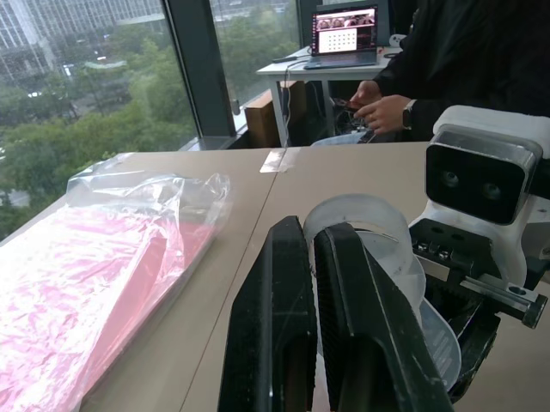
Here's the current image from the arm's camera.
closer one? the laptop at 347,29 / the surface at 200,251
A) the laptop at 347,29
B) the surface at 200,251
B) the surface at 200,251
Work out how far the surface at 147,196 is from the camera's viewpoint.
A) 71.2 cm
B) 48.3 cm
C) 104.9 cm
B) 48.3 cm
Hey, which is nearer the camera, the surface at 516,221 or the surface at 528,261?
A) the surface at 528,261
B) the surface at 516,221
B) the surface at 516,221
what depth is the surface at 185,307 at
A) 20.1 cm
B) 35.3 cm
B) 35.3 cm
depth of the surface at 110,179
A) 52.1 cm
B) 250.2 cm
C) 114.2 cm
A) 52.1 cm
